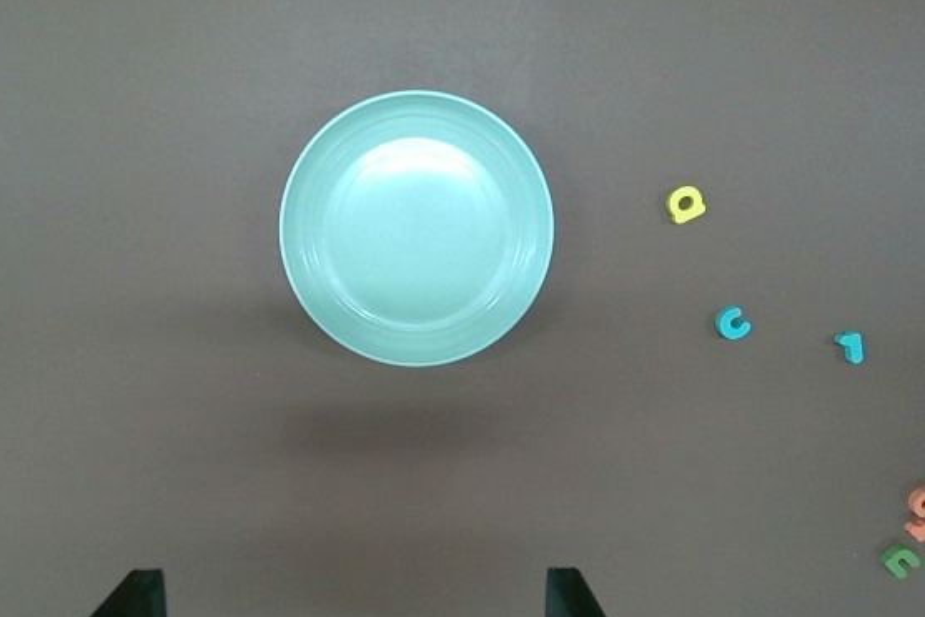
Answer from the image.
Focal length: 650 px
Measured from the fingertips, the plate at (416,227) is 353 mm away.
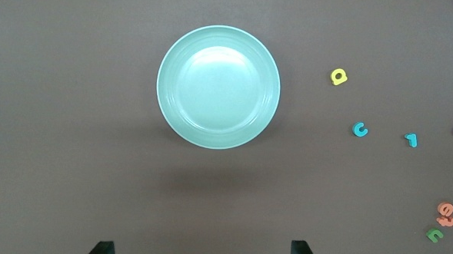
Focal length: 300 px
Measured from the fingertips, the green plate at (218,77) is 365 mm away.
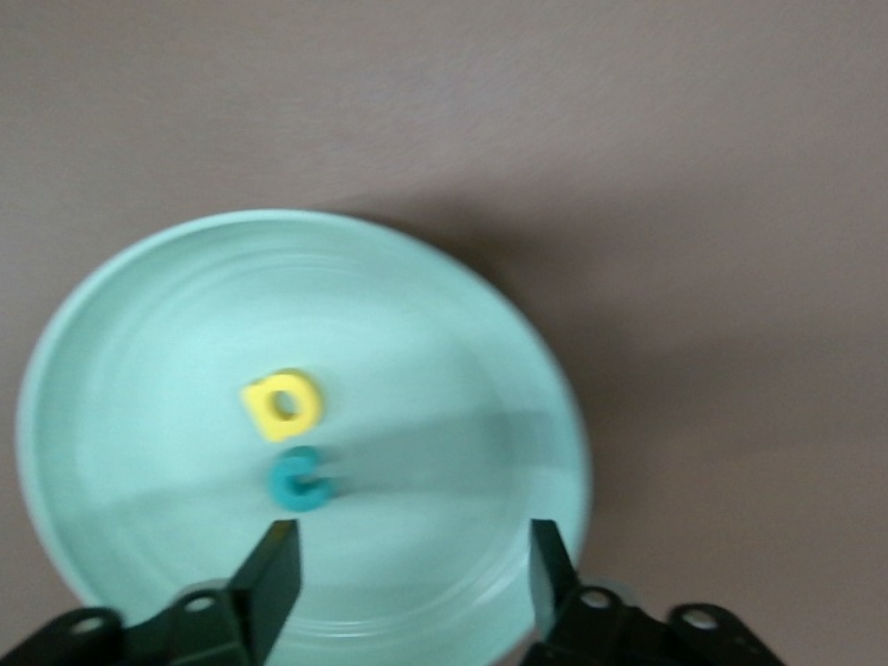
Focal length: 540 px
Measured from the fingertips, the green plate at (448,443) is 46 mm away.
